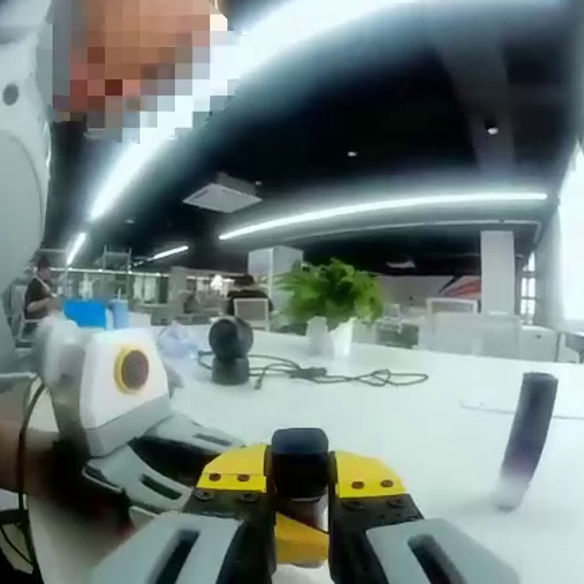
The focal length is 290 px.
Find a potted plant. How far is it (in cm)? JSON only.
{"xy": [333, 294], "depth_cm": 84.5}
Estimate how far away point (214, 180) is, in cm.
326.6
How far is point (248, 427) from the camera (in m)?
0.373
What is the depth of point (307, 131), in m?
2.466
